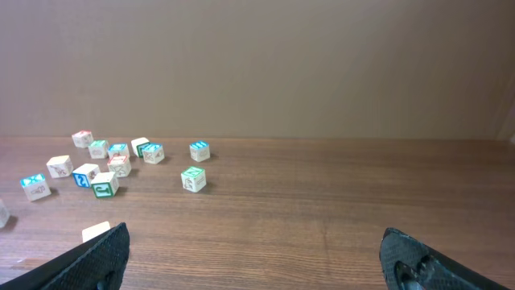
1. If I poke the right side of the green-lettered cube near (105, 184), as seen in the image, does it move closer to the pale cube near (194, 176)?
No.
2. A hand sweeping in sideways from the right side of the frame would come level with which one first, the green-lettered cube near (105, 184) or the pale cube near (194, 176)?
The pale cube.
